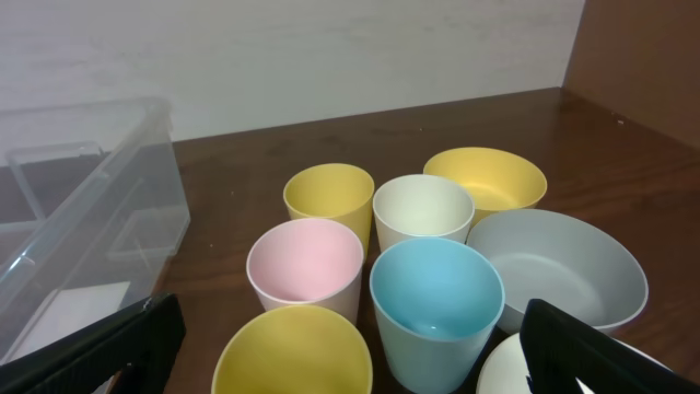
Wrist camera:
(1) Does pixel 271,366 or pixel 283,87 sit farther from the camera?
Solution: pixel 283,87
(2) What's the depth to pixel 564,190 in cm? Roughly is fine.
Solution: 41 cm
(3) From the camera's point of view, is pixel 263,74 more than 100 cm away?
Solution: no
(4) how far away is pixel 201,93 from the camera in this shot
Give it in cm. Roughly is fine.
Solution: 55 cm
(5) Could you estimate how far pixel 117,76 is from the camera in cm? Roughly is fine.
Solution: 51 cm
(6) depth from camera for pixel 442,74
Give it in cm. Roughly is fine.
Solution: 62 cm
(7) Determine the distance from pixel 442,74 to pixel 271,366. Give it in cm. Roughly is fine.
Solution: 56 cm
